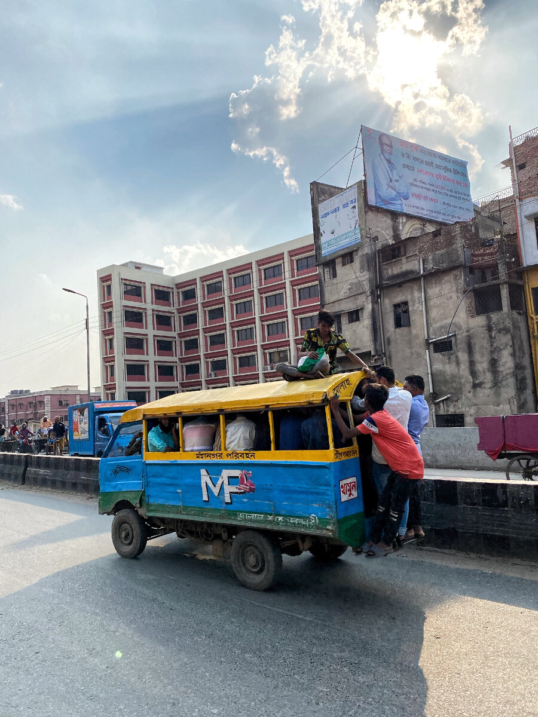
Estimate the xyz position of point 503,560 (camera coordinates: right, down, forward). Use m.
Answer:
(2.86, 2.47, 6.12)

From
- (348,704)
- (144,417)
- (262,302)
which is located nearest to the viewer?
(348,704)

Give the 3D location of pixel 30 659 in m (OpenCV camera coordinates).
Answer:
(-1.96, 2.47, 4.11)

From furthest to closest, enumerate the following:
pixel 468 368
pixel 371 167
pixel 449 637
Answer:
pixel 371 167 → pixel 468 368 → pixel 449 637

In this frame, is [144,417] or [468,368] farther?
[468,368]

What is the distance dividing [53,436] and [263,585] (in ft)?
76.6

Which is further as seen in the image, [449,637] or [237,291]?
[237,291]

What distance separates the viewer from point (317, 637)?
4320 mm

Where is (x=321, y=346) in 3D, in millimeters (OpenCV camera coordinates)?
(685, -161, 6570)

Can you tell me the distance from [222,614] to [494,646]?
242 centimetres

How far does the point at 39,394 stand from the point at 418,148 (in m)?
63.2

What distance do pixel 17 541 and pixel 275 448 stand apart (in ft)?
17.6

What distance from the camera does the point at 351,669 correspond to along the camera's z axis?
12.3 ft

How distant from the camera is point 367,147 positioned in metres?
29.4

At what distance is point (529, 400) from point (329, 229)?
15764 mm

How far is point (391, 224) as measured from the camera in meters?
31.2

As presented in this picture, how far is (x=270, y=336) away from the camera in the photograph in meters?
45.4

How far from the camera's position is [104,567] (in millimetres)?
6633

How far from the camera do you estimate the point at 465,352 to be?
25047 millimetres

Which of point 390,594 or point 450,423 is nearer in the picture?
point 390,594

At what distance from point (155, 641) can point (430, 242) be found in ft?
85.3

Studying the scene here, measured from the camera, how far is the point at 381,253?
29.3 m

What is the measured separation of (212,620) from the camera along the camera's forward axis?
475 cm
